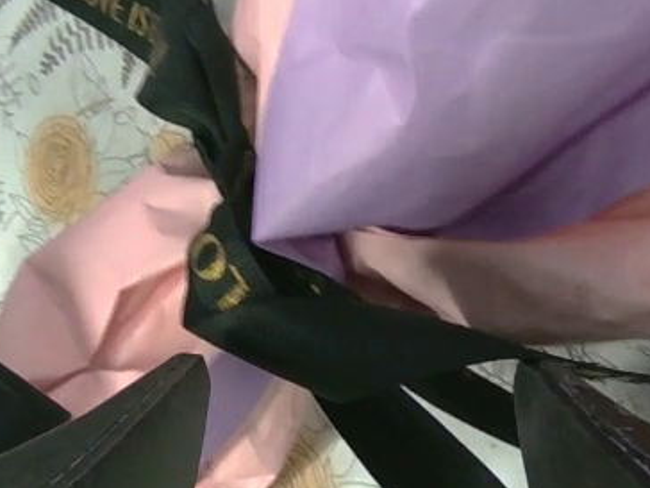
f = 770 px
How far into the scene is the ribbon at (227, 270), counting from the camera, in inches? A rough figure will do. 7
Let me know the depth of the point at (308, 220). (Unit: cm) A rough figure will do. 15
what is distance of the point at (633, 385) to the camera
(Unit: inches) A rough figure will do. 7
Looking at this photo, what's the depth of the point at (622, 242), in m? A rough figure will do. 0.14
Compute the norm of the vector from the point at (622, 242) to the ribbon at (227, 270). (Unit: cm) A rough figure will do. 8
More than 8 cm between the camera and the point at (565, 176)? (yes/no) Yes
